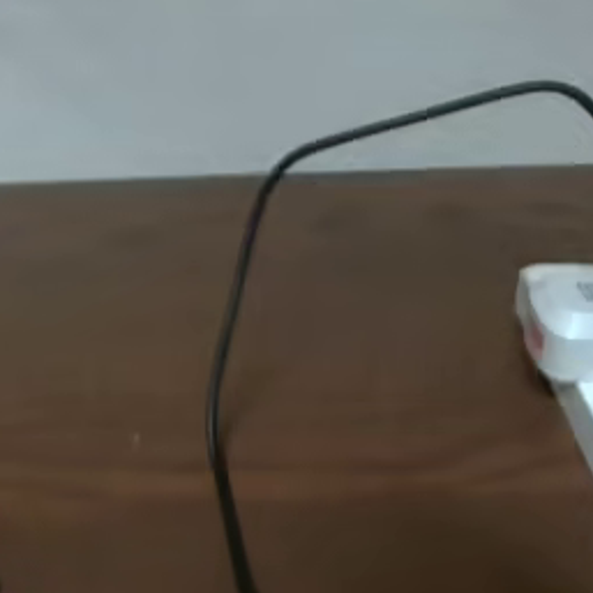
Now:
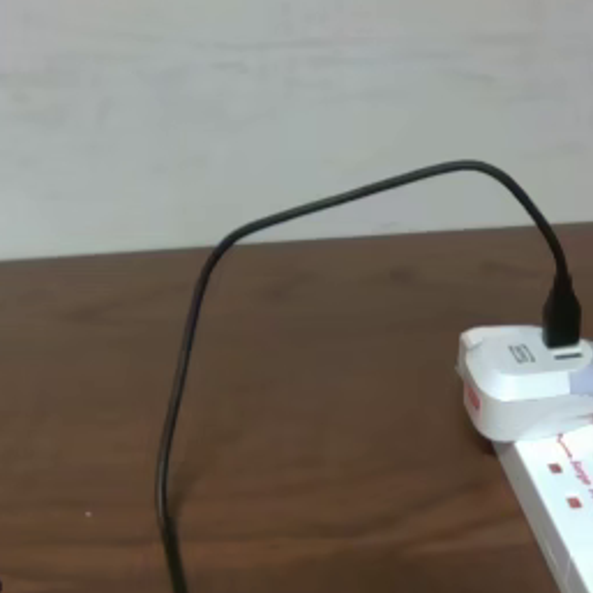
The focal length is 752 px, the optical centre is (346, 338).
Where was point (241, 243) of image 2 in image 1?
[294, 169]
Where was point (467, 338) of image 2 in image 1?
[527, 274]
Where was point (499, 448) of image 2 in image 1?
[559, 390]
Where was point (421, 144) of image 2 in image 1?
[480, 75]
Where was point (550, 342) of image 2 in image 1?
out of view
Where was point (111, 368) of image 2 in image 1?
[158, 295]
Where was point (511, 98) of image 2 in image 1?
[578, 28]
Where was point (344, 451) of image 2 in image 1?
[397, 387]
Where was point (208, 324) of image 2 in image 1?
[256, 255]
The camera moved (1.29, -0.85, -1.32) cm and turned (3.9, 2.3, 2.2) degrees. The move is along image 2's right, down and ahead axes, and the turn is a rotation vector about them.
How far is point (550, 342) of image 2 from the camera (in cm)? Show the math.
Match in image 1: out of view, so can't triangulate
Estimated depth ≈ 35.3 cm
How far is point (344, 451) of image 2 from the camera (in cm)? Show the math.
Match in image 1: (397, 387)
Lens distortion: small
With the camera's turn undone = (397, 387) rotated by (-3.9, -2.3, -2.2) degrees = (370, 437)
Shift in x = 370 - 344 = 26 px
Pixels from centre = 370 - 346 = 24 px
Depth = (focal length × move right - pixels from centre × move ahead) / shift = (752 × 1.29 - 24 × (-1.32)) / 26 = (970.08 - (-31.68)) / 26 = 1001.76 / 26 = 38.5 cm
